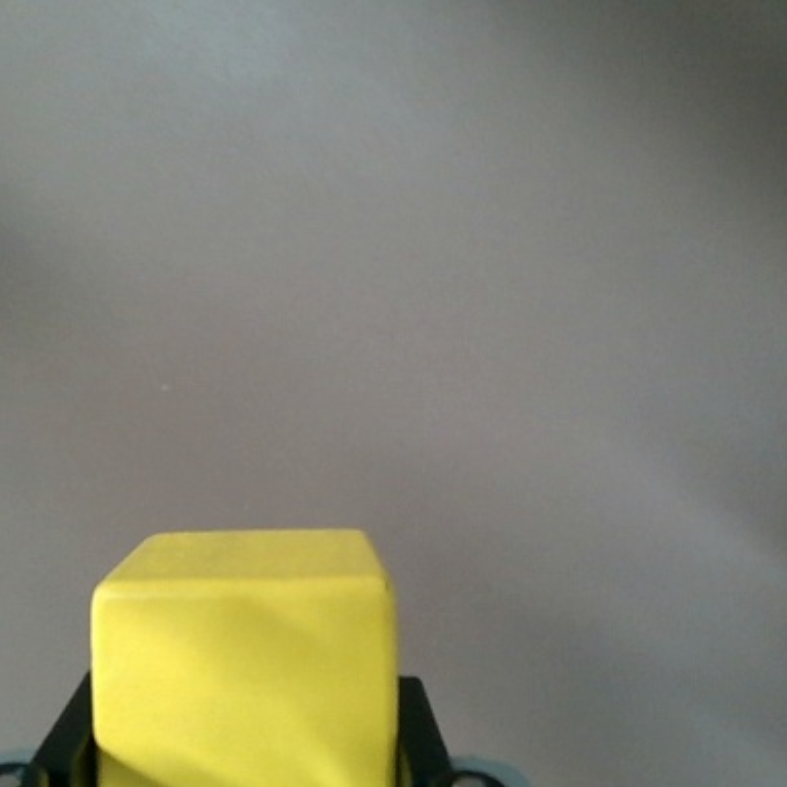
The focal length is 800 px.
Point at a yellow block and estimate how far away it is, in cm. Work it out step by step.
Pixel: (246, 663)
Edges: (92, 706), (393, 698)
Apparent span = √((393 − 92)² + (706 − 698)²) = 301 px
Actual span ≈ 5.2 cm
Distance from the camera = focal length × actual span / apparent span = 800 × 5.2 / 301 = 13.8 cm
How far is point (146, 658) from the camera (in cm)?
13.7
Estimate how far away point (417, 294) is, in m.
0.467
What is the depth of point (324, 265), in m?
0.471
